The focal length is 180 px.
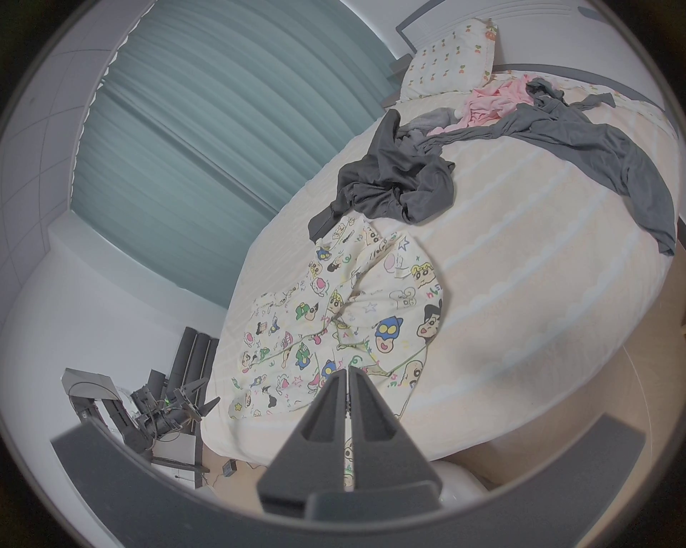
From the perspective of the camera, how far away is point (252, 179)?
1394mm

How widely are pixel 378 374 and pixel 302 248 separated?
52.2 centimetres

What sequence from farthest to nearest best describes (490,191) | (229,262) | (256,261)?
(229,262) > (256,261) > (490,191)

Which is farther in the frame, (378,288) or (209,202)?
(209,202)

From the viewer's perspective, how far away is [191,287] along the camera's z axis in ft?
6.629

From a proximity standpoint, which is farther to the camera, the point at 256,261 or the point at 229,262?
the point at 229,262

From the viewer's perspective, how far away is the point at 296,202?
1.136 m

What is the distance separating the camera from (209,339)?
6.235 feet

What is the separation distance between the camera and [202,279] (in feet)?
6.500

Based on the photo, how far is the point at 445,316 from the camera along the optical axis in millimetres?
216

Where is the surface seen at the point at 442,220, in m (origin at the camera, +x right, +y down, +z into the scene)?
(0.175, -0.094, 0.292)

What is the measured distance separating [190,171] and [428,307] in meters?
1.972

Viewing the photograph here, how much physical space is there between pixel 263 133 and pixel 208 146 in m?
0.479

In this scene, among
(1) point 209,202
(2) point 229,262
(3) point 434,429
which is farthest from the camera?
(2) point 229,262

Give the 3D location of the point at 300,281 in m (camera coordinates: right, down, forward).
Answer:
(-0.117, 0.020, 0.510)

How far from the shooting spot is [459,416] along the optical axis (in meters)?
0.148

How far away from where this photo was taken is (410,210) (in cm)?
31.4

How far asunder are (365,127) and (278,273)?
4.650 feet

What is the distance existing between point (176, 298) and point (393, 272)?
2713mm

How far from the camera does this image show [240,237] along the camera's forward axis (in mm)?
1733

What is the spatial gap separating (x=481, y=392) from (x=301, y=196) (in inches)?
48.77

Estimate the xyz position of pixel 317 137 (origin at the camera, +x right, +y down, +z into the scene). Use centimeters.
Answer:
(-20.2, -110.0, 127.4)
